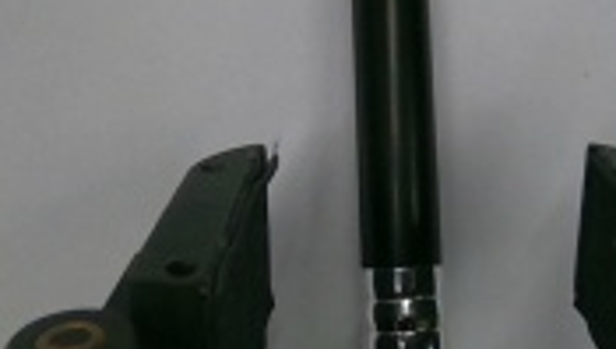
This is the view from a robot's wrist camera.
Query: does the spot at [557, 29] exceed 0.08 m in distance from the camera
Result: Yes
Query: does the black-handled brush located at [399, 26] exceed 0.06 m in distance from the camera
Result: Yes
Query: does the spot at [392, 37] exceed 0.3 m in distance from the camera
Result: No
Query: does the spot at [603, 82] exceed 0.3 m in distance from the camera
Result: No
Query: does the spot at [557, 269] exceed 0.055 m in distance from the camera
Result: Yes
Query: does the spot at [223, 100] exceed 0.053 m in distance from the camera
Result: Yes
